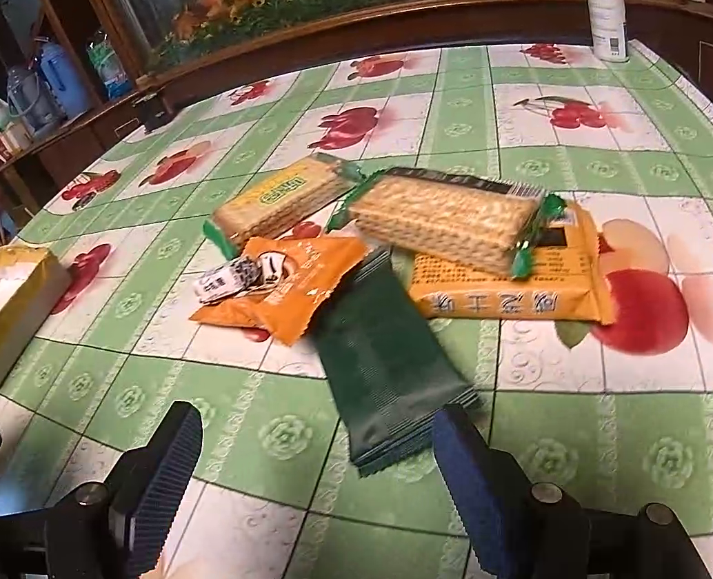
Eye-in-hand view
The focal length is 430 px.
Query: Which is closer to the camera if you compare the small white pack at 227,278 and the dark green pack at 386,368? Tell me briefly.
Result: The nearer one is the dark green pack.
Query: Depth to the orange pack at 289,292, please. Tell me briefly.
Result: 0.187 meters, roughly.
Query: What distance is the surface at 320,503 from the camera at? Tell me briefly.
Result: I'd say 0.142 meters.
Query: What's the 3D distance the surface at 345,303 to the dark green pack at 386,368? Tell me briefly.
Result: Around 0.041 meters, point to point.
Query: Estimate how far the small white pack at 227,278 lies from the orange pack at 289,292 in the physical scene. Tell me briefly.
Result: The distance is about 0.045 meters.
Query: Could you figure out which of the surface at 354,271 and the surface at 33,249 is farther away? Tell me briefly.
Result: The surface at 33,249 is farther.
